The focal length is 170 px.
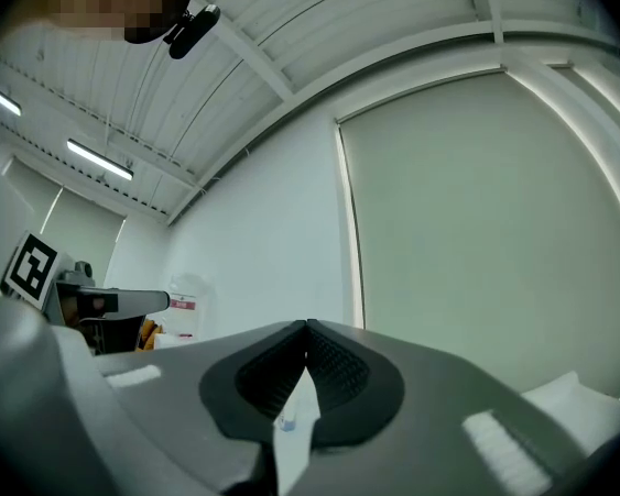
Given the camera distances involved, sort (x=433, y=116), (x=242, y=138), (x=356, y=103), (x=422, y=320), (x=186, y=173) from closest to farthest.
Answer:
(x=422, y=320), (x=433, y=116), (x=356, y=103), (x=242, y=138), (x=186, y=173)

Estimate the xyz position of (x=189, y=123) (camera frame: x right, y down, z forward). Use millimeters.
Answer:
(-1306, -1333, 1274)

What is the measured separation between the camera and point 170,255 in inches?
94.83

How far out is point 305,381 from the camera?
53.4 centimetres

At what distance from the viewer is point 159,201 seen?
8.356ft

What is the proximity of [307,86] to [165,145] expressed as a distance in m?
1.887

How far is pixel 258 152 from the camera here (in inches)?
57.50

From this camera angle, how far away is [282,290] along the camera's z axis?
0.722m

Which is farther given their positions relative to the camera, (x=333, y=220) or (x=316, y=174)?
(x=316, y=174)

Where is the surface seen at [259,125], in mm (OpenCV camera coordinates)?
(-466, -1124, 1267)

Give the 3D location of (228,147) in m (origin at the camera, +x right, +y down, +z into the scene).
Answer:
(-0.962, -1.173, 1.637)

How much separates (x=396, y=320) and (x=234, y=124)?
208.7 cm

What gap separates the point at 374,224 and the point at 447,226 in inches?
12.24

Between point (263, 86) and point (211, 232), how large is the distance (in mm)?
1435

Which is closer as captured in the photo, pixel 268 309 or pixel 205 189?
pixel 268 309

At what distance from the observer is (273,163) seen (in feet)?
3.858

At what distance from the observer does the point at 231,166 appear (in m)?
1.812

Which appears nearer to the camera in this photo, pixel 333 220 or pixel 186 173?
pixel 333 220

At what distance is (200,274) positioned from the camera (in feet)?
4.271

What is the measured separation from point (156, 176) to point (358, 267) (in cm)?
313.7

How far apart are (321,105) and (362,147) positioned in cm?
63.8

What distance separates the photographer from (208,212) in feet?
5.620

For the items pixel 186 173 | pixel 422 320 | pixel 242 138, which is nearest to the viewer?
pixel 422 320
